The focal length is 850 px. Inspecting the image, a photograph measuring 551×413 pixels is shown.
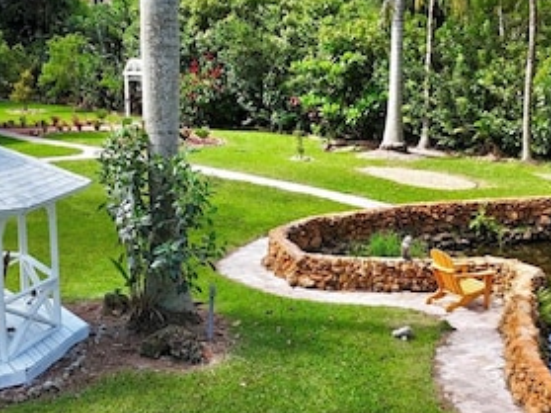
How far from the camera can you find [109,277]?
38.9 feet

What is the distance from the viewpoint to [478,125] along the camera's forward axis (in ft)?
74.1

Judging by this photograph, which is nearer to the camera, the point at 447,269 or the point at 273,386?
the point at 273,386

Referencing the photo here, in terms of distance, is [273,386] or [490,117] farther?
[490,117]

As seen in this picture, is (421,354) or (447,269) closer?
(421,354)

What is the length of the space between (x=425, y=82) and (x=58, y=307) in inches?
646

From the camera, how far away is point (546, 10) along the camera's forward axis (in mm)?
26537

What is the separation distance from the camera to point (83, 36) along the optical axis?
35318 millimetres

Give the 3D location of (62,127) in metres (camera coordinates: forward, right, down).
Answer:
(26.56, -6.71, -2.48)

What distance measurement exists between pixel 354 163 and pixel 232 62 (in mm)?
8256

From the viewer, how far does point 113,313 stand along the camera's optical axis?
1002 cm

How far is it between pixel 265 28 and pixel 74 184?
20.5m

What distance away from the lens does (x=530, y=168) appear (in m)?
20.8

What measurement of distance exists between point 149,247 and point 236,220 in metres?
6.38

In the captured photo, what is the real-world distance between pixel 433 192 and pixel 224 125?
13.6 m

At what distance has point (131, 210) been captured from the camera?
29.6 feet

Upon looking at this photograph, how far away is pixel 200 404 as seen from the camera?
764cm

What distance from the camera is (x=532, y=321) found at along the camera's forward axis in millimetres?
9327

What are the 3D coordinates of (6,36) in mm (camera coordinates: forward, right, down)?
(37467, -11921, -7529)

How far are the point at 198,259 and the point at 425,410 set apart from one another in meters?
3.04

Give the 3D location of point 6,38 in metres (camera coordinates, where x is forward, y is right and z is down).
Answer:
(37.50, -11.93, -7.45)

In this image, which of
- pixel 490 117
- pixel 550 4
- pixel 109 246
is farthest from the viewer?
pixel 550 4

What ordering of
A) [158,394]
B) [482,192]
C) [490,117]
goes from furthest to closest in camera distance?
[490,117], [482,192], [158,394]
